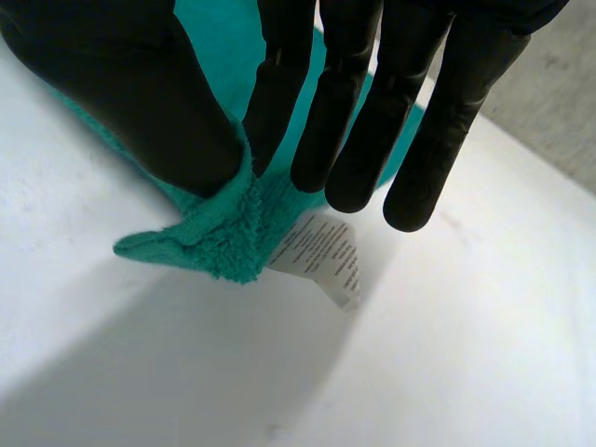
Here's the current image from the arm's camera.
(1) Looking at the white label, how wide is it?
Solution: approx. 44mm
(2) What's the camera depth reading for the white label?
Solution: approx. 192mm
